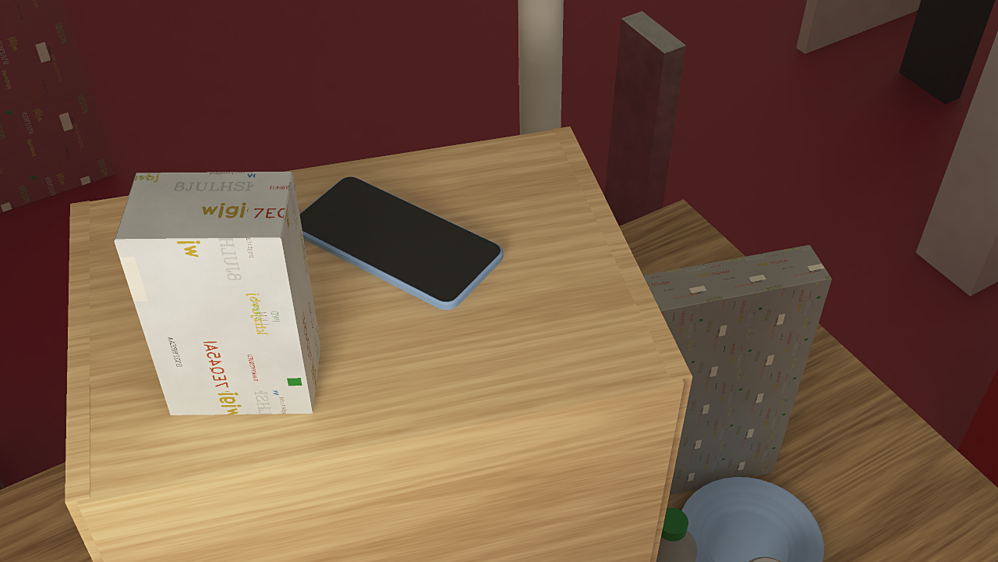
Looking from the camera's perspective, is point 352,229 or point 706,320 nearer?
point 352,229

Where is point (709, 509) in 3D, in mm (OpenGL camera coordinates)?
(242, -262, -1293)

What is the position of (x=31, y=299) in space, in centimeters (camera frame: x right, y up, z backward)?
(-114.1, -4.5, -275.3)

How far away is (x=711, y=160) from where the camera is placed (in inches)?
123.78

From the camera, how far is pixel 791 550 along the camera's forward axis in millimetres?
1260

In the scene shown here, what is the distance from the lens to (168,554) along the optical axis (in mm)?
765

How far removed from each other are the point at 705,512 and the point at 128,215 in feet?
2.74

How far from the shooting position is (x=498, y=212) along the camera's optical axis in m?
0.90

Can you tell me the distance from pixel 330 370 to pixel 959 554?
0.83 meters

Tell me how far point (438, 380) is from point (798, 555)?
25.58 inches

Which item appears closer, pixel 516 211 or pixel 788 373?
pixel 516 211

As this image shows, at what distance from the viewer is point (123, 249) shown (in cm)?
64.5

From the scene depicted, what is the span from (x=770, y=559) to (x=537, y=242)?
17.68 inches

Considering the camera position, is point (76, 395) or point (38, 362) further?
point (38, 362)

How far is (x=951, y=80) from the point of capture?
327.6cm

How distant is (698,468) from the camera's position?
4.239ft

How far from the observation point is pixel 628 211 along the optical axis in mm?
2900
